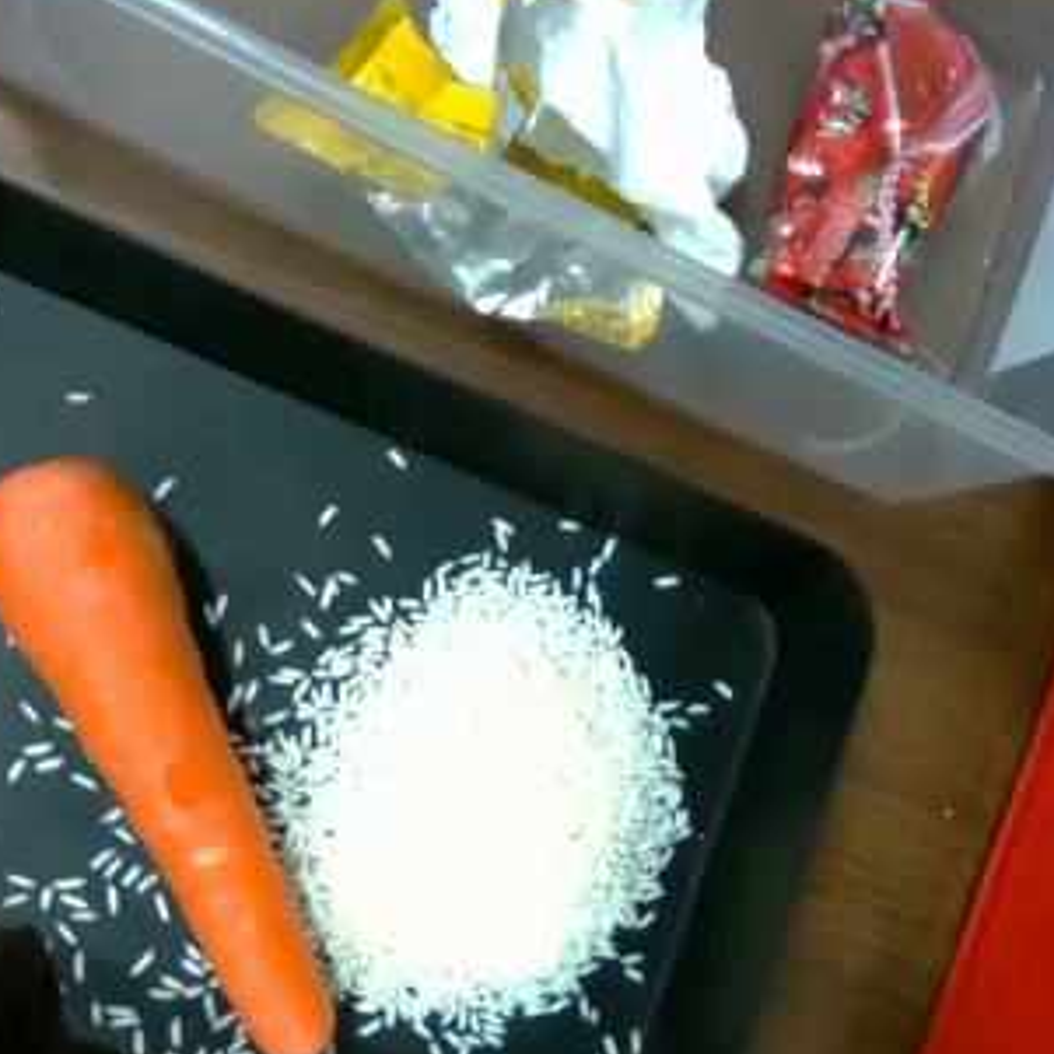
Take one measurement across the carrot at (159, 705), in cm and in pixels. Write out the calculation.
Physical size: about 13.4 cm
Edges: (17, 471), (324, 976)
Size in pixels = sqrt((324 - 17)^2 + (976 - 471)^2) = 591 px
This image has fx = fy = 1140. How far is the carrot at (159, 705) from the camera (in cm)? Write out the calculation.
Distance from the camera = focal length * physical size / size in pixels = 1140 * 13.4 / 591 = 25.8 cm
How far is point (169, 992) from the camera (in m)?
0.274
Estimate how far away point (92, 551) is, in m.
0.245
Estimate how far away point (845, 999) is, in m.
0.321
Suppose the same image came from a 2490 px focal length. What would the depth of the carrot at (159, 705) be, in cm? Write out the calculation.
Distance from the camera = focal length * physical size / size in pixels = 2490 * 13.4 / 591 = 56.5 cm
